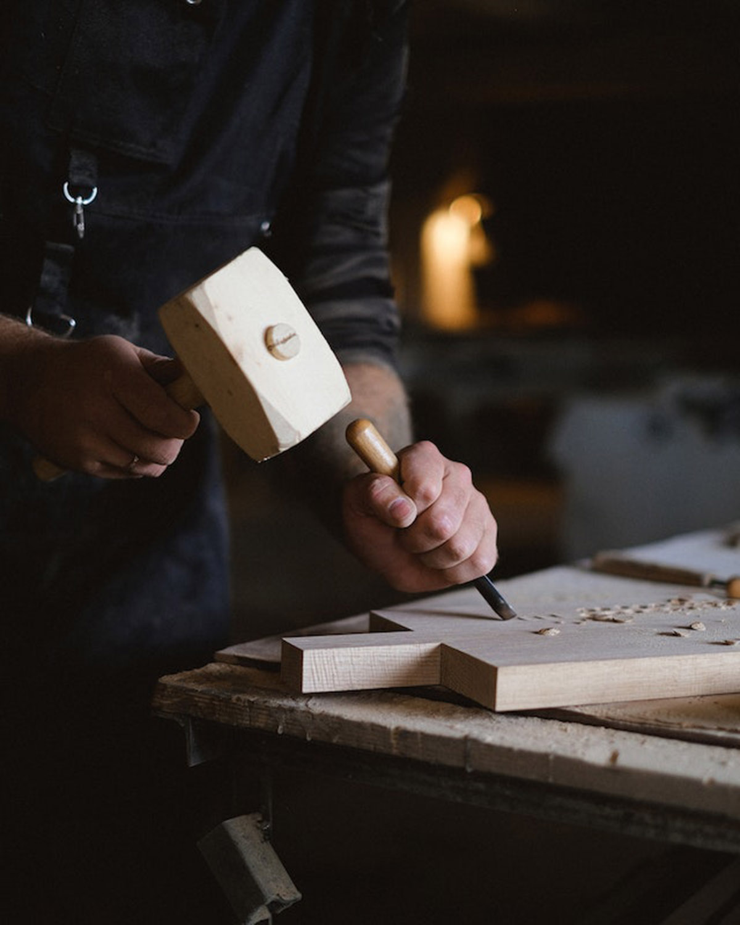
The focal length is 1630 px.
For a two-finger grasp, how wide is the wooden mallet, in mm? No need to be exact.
The wooden mallet: about 131 millimeters.
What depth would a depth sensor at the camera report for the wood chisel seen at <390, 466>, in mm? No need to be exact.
Its depth is about 1235 millimeters.
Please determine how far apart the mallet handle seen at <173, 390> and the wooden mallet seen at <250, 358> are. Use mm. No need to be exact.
Roughly 70 millimeters in a straight line.
